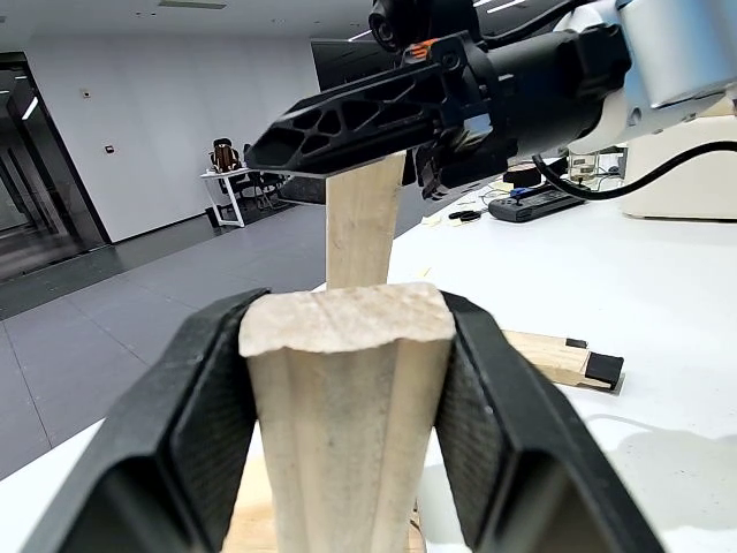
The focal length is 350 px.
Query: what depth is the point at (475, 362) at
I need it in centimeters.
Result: about 6.1 cm
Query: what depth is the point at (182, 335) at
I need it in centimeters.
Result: about 6.6 cm
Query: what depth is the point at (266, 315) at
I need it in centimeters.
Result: about 7.0 cm
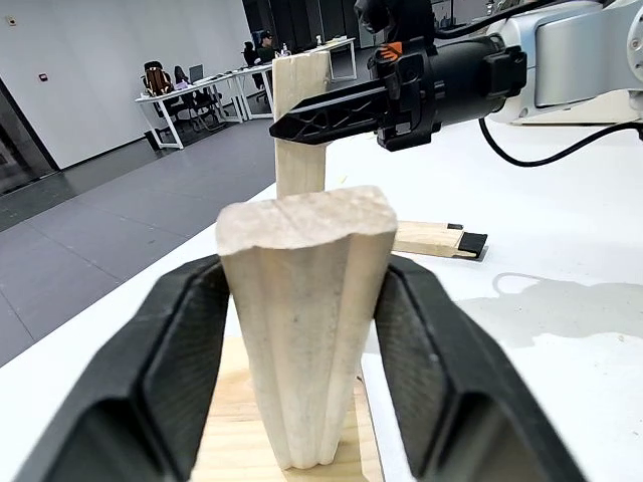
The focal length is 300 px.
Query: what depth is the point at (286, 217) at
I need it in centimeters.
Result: about 8.0 cm
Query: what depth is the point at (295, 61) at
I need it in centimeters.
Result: about 20.5 cm
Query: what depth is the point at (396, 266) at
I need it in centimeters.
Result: about 7.8 cm
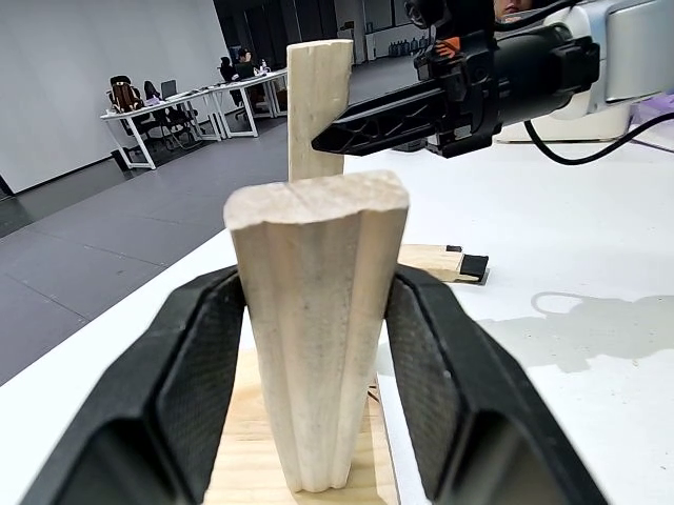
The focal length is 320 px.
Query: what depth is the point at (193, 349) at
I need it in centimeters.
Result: about 6.4 cm
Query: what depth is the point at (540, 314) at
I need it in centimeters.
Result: about 31.2 cm
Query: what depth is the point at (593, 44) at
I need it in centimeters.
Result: about 19.4 cm
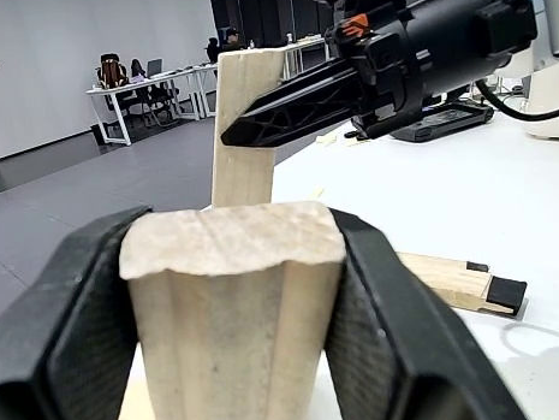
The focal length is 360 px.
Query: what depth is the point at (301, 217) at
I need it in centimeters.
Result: about 7.4 cm
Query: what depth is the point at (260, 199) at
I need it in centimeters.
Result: about 23.0 cm
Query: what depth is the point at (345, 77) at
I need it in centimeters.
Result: about 18.7 cm
